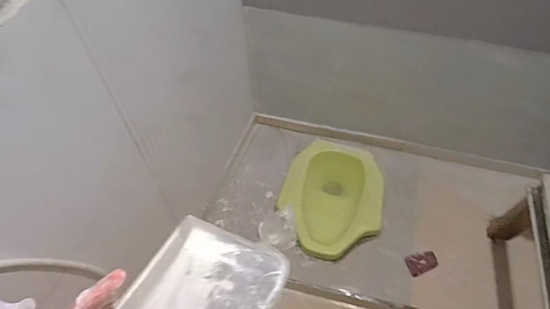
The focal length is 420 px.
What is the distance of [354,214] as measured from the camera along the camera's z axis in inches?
58.68

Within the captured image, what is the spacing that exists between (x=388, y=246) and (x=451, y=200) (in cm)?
30.6

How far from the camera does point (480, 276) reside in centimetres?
138.2

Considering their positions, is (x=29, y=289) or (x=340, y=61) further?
(x=340, y=61)

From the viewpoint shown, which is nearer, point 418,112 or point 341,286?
point 341,286

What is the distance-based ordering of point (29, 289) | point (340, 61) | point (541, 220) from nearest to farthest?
point (29, 289)
point (541, 220)
point (340, 61)

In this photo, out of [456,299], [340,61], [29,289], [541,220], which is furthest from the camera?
[340,61]

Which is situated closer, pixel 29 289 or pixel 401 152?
pixel 29 289

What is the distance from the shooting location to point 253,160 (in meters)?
1.627

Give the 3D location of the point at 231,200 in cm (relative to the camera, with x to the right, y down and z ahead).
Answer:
(-15.9, 16.6, 153.9)

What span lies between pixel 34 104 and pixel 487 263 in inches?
54.88

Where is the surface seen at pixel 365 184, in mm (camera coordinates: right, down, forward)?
(330, 110, 1536)

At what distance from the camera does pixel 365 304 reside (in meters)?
1.351

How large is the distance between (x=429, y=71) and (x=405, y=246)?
0.601 meters

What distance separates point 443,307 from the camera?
4.401 feet

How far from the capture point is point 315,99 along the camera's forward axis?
5.384ft

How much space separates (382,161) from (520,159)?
0.470 metres

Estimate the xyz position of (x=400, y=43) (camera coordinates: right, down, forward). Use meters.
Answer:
(0.421, -0.372, 1.415)

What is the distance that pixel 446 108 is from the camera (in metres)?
1.516

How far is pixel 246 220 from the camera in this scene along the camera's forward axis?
149.6cm

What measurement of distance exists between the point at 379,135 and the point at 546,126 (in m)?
0.553

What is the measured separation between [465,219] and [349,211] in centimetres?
41.0

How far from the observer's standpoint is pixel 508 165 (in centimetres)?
151.5
